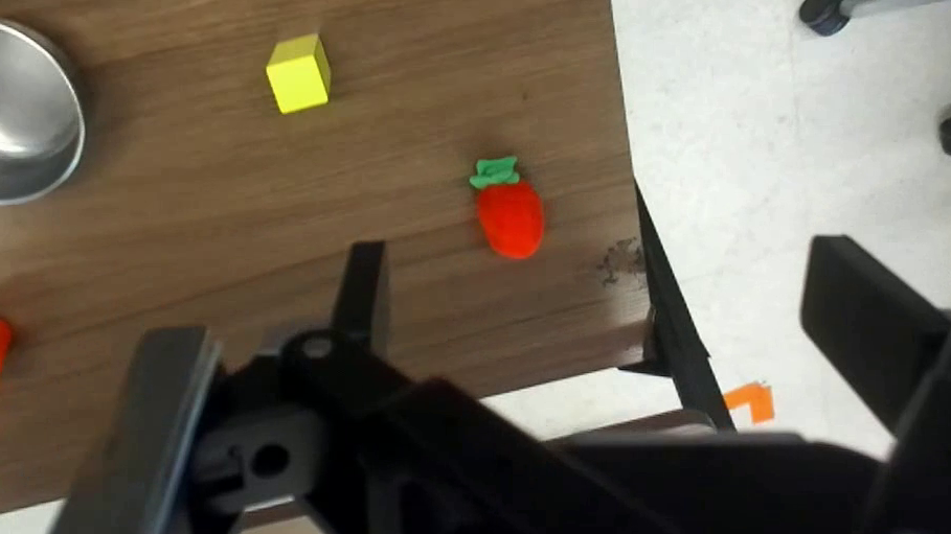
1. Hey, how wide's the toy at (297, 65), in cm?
3.6 centimetres
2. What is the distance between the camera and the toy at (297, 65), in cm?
46.0 centimetres
